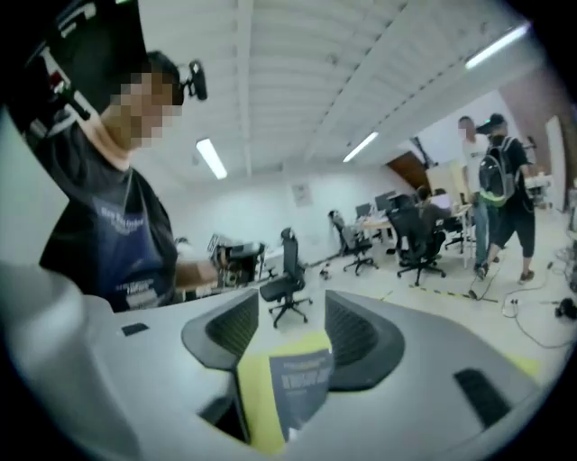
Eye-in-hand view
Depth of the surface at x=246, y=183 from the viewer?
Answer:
The surface at x=246, y=183 is at a depth of 3.49 m.
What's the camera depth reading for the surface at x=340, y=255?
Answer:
The camera is separated from the surface at x=340, y=255 by 3.70 m.
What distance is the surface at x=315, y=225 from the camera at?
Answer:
The surface at x=315, y=225 has a depth from the camera of 3.63 m.
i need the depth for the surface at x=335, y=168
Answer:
The range from the camera to the surface at x=335, y=168 is 3.96 m.
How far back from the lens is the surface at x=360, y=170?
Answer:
Seen from the camera, the surface at x=360, y=170 lies at a depth of 4.20 m.
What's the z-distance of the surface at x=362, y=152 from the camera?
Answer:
From the lens, the surface at x=362, y=152 is about 3.75 m away.
